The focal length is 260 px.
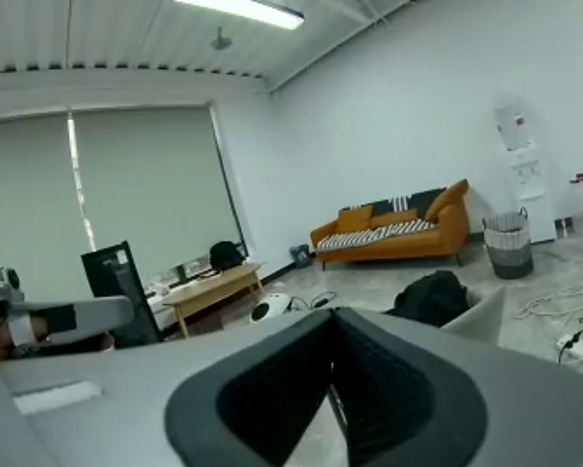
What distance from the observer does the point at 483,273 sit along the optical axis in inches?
70.31

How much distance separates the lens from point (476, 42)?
1.70 metres

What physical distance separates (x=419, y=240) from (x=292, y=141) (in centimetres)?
253.1

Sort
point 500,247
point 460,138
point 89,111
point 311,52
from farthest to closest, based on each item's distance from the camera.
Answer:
1. point 311,52
2. point 89,111
3. point 460,138
4. point 500,247

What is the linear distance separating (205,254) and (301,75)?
2819 mm

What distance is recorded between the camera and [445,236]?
2.02m

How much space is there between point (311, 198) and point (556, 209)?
10.207 feet

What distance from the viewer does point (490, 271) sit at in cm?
177.0

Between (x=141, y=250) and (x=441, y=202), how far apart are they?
10.358 feet

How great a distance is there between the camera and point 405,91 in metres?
2.42

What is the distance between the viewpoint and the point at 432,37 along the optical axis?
1.97m

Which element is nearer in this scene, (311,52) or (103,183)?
(103,183)

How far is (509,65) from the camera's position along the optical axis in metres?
1.58

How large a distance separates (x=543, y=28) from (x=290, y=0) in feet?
8.06

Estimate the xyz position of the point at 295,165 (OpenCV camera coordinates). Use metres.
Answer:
(0.053, -1.045, 3.991)

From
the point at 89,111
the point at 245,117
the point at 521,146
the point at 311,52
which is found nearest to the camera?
the point at 521,146

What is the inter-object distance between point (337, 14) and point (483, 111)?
6.430 feet

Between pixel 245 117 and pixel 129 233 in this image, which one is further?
pixel 245 117

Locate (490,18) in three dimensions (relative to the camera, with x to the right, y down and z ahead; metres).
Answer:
(1.843, -1.965, 1.507)

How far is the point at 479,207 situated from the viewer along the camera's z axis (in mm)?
2269

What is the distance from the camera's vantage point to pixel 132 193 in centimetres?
279.9

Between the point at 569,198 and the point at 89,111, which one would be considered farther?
the point at 89,111

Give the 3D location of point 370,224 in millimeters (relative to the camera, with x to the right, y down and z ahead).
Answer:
(938, -88, 3063)
